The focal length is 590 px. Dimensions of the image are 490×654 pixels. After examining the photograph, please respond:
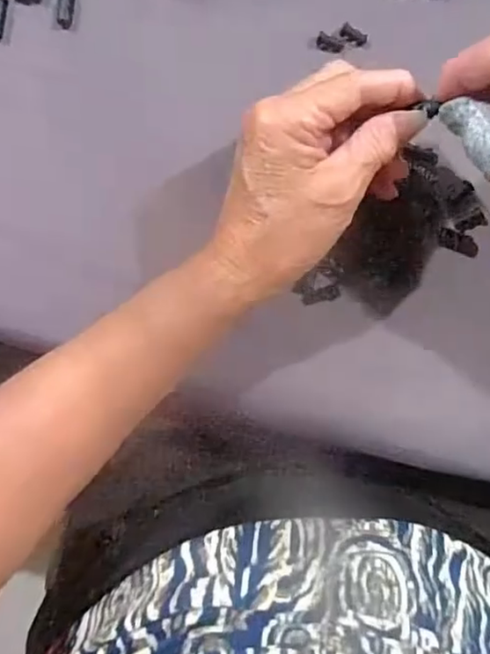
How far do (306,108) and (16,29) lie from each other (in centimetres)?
20.8

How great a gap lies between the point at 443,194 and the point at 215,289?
148mm

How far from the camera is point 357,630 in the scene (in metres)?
0.28

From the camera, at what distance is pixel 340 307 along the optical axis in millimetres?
326

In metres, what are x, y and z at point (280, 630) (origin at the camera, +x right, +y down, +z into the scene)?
(0.017, 0.137, 0.286)

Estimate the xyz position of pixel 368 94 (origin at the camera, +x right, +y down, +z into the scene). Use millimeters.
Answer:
(56, -106, 255)

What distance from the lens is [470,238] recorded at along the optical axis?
0.32 m

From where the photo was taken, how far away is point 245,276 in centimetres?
26.2

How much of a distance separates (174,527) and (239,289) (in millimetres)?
196

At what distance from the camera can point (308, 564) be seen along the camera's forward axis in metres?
0.30

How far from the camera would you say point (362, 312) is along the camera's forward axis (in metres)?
0.33

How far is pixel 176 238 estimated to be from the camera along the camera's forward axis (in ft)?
1.09

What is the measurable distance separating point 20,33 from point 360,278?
0.825 ft

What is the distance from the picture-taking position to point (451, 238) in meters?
0.32

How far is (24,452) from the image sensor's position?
0.886 ft

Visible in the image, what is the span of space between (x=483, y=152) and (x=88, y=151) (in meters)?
0.26

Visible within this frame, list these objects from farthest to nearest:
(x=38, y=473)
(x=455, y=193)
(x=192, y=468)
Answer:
(x=192, y=468), (x=455, y=193), (x=38, y=473)

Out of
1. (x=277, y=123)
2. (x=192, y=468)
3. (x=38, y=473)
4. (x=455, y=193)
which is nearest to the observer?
(x=277, y=123)

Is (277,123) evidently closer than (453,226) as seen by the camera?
Yes

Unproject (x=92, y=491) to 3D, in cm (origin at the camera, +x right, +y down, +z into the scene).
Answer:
(-9.6, 10.2, 39.3)

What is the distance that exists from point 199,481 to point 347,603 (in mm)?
133

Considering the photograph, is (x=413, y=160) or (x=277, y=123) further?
(x=413, y=160)

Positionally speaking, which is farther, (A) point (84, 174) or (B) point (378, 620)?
(A) point (84, 174)
